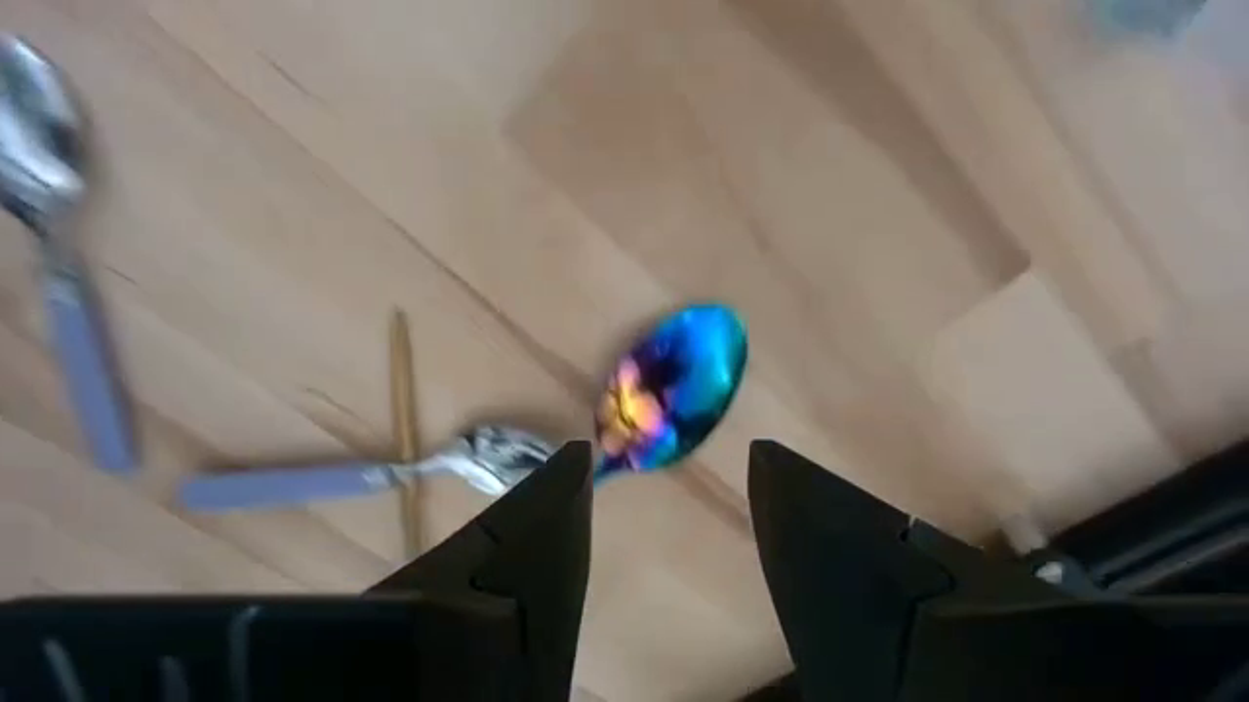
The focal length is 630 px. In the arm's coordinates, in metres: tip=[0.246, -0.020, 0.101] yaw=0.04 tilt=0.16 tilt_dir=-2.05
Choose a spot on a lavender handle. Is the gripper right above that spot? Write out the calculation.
Lavender handle: at (102, 410)
Spot straight below the gripper: (678, 245)
Offset right in the picture: about -0.227 m
Offset up in the picture: about -0.073 m
Picture right, in the arm's axes = (cos(yaw), sin(yaw)) = (cos(0.04), sin(0.04)) = (0.999, 0.040)
Picture up, in the arm's axes = (-sin(yaw), cos(yaw)) = (-0.040, 0.999)
Move = offset right * picture right + offset up * picture up = -0.227 * (0.999, 0.040) + (-0.073) * (-0.040, 0.999) = (-0.224, -0.082) m
Goal = tip + move = (0.246, -0.020) + (-0.224, -0.082) = (0.022, -0.102) m
Length of the move = sqrt((-0.224)^2 + (-0.082)^2) = 0.239 m
Lined up (within 0.02 m)? 0.239 >= 0.02, so no
